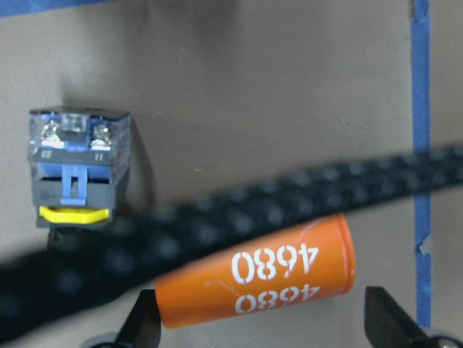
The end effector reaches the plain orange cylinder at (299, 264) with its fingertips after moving 1.5 centimetres right, 2.4 centimetres up and 2.2 centimetres back.
